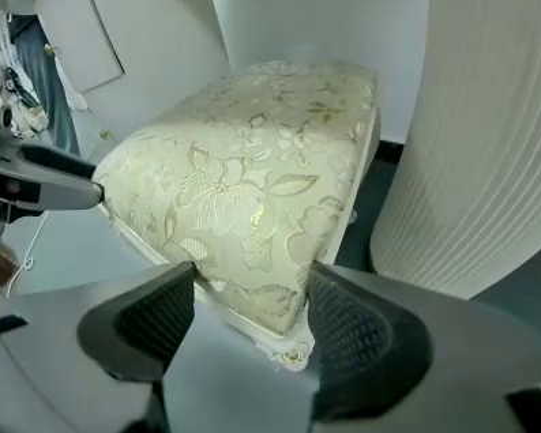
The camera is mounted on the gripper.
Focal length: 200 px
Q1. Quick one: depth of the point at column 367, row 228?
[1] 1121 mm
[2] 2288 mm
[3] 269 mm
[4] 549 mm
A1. [4]

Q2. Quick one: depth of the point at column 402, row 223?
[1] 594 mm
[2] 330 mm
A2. [2]

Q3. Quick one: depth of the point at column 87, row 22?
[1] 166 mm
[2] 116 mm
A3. [1]

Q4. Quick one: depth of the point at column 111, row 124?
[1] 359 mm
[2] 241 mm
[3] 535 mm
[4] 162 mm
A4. [1]

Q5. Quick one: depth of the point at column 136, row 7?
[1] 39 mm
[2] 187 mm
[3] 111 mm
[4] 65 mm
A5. [2]

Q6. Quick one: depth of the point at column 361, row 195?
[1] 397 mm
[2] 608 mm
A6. [2]

